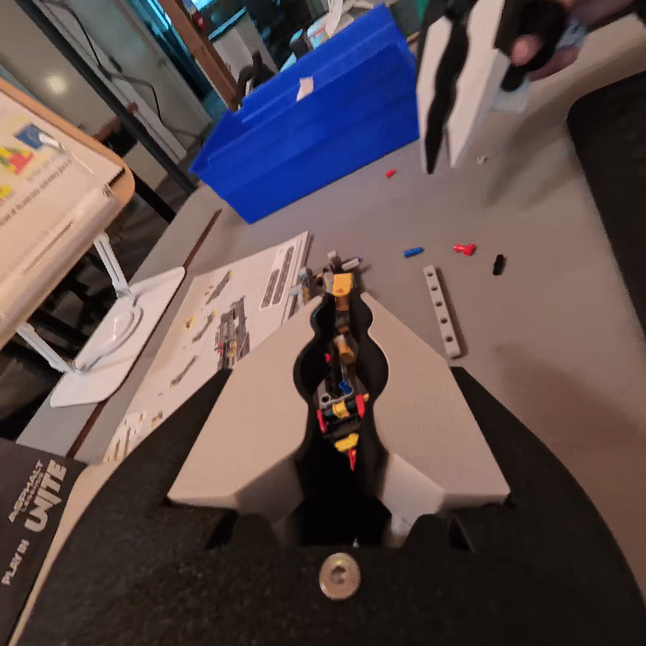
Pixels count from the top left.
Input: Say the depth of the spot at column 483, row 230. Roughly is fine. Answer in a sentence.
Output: I'd estimate 27 centimeters.
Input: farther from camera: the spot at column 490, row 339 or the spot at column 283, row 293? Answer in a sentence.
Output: The farther one is the spot at column 283, row 293.
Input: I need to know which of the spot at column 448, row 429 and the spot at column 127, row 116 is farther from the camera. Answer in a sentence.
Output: That would be the spot at column 127, row 116.
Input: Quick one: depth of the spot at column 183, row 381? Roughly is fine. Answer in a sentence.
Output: It's about 35 centimeters away.
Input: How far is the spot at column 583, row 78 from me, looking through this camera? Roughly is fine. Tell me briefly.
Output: 32 centimeters from the camera.
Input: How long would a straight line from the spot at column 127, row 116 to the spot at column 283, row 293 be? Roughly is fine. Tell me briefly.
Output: 60 centimeters
